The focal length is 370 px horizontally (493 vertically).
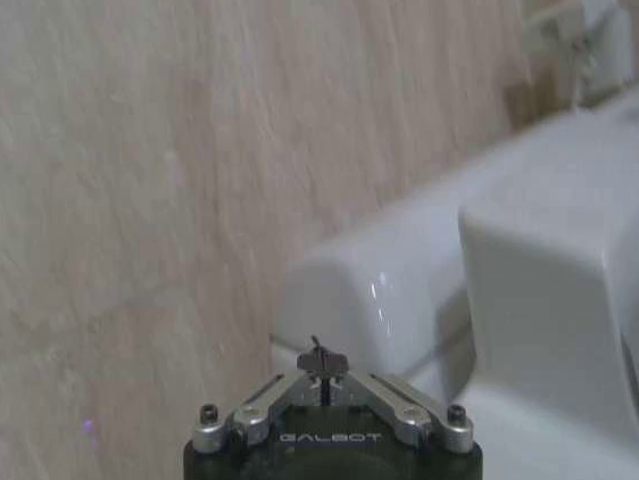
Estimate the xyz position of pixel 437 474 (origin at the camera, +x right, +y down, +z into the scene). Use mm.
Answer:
(37, 56, 117)

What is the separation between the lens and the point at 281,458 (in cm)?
12.2

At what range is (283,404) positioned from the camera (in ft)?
0.478

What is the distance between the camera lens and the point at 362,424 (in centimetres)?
13.7

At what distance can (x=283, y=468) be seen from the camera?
0.391 ft

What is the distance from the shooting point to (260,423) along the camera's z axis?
130 mm

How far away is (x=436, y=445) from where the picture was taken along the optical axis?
128 millimetres

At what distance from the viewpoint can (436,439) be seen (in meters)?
0.129

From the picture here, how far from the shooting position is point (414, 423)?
12.7 centimetres

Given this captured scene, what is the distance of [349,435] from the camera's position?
0.132m

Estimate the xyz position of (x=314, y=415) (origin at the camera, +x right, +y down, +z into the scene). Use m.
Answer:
(-0.002, 0.051, 0.142)

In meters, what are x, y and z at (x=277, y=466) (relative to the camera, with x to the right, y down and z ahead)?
(-0.013, 0.056, 0.119)
